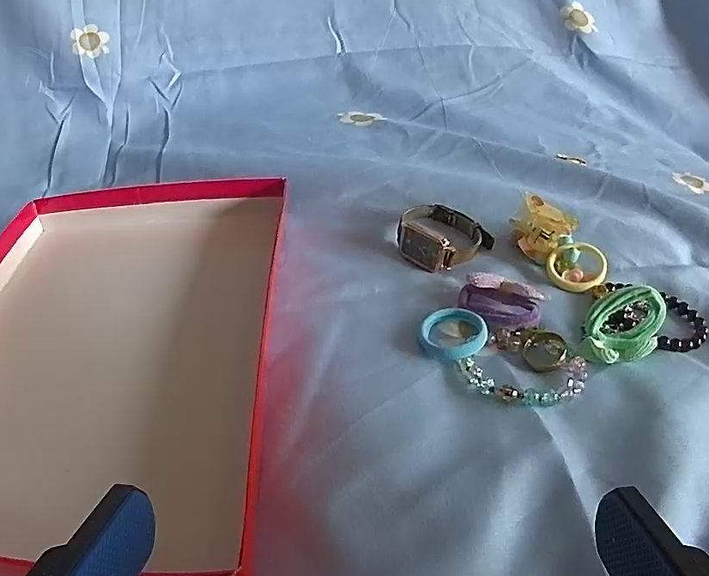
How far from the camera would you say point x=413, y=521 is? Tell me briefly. 178 mm from the camera.
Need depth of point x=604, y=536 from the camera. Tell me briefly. Close to 96 mm.
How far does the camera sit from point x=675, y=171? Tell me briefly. 464 mm or so.
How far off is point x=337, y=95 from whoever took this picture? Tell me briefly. Around 550 mm.
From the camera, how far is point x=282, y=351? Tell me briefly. Somewhere near 268 mm.
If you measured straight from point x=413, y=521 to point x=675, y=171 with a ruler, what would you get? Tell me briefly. About 469 mm, straight-line.
